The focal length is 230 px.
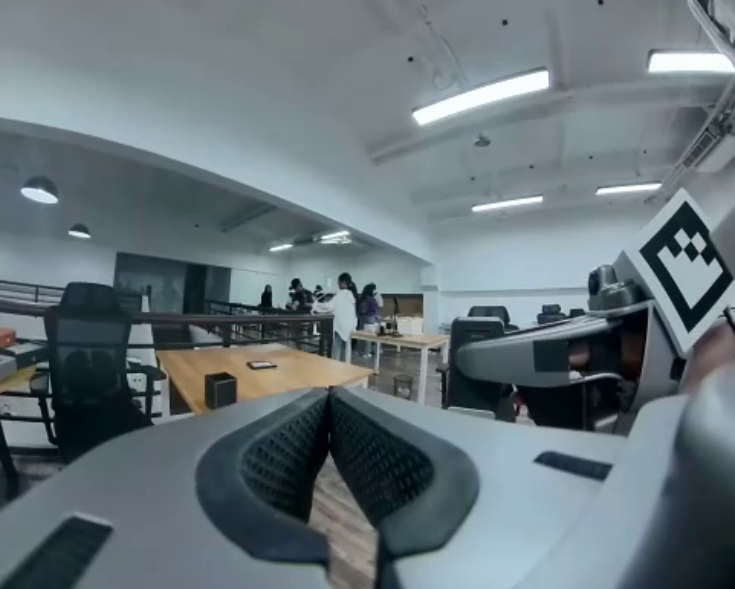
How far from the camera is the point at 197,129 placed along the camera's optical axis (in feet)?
4.195

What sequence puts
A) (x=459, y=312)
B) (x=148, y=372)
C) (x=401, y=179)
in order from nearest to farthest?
1. (x=148, y=372)
2. (x=401, y=179)
3. (x=459, y=312)

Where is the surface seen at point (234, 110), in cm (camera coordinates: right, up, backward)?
(-116.8, 169.6, -151.7)

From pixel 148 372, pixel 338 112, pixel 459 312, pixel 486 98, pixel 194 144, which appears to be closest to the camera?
pixel 148 372

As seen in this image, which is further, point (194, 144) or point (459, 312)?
point (459, 312)

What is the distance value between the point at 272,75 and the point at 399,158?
221.5 cm

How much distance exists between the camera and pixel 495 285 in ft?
15.929

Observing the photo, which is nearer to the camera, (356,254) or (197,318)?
(197,318)

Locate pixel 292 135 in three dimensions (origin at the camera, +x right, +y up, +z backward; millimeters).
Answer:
(-781, 1765, -2116)

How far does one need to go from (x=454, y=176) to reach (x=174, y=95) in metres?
4.196

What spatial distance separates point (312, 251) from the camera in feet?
19.542

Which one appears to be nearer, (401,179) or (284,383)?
(284,383)

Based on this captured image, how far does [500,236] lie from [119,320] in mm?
6018

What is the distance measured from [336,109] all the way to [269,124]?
108.7cm

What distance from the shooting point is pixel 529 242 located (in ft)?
14.519

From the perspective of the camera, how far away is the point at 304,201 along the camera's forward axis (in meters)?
2.298

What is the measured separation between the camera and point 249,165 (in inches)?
68.03

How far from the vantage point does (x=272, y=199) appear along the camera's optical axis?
6.756ft

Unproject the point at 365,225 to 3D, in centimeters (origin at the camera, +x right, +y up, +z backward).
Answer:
(-0.8, 99.7, -326.3)

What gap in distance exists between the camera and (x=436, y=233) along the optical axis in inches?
219.49

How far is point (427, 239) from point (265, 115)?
427.4cm

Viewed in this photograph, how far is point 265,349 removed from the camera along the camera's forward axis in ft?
5.664

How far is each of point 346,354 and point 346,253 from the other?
10.945ft
